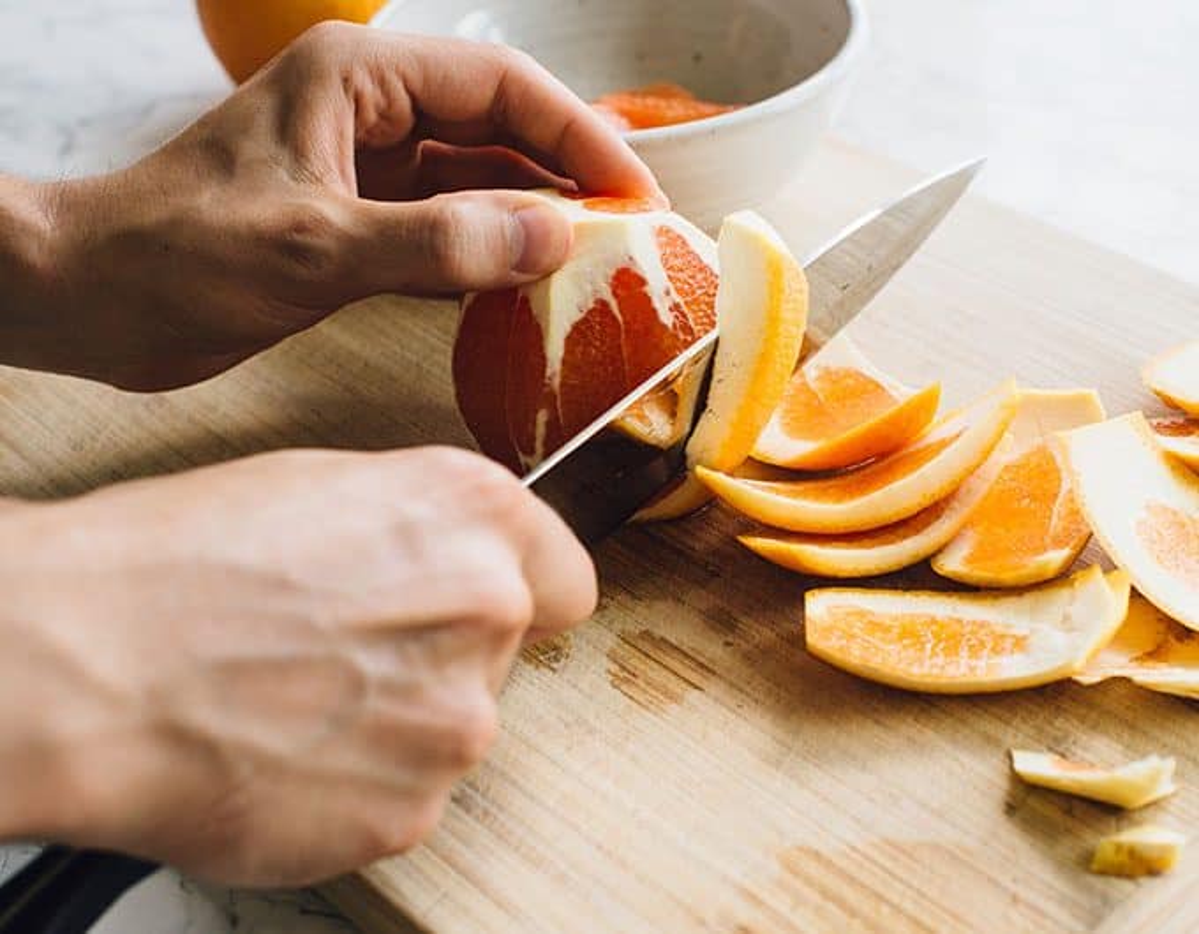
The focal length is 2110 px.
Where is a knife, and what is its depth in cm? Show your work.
Pixel: (834, 300)
Endpoints: (559, 511), (983, 159)
Apparent span = √((983 - 559)² + (511 - 159)²) = 551 px
Real span ≈ 14.5 cm
Depth = focal length · real span / apparent span = 2110 · 14.5 / 551 = 55.5 cm
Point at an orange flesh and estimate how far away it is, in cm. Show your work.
Pixel: (588, 356)
Endpoints: (464, 413), (718, 282)
Apparent span = √((718 - 464)² + (413 - 282)²) = 286 px
Real span ≈ 7.5 cm
Depth = focal length · real span / apparent span = 2110 · 7.5 / 286 = 55.3 cm
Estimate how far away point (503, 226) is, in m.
0.538
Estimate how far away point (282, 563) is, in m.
0.429
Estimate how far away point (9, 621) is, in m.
0.407
